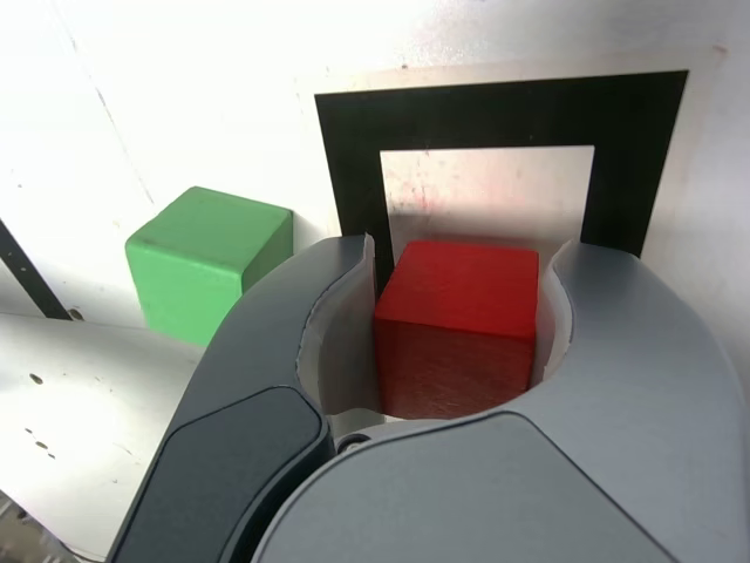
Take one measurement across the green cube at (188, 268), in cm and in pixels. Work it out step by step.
Physical span ≈ 5.5 cm
Endpoints: (144, 315), (253, 200)
Span in pixels = sqrt((253 - 144)^2 + (315 - 200)^2) = 158 px
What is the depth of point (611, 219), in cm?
13.7
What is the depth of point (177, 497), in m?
0.061
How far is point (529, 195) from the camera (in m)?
0.139
